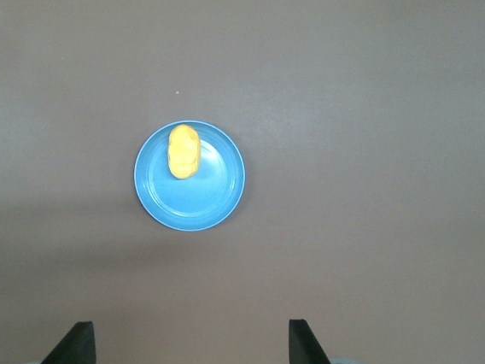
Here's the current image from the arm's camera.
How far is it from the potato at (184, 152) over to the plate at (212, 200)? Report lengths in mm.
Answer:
approx. 112mm
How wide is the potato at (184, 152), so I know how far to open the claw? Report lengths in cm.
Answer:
approx. 5.5cm
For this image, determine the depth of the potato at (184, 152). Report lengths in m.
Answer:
approx. 0.550m
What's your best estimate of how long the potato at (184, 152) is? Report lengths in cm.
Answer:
approx. 9.1cm
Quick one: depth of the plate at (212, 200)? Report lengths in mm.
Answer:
approx. 615mm
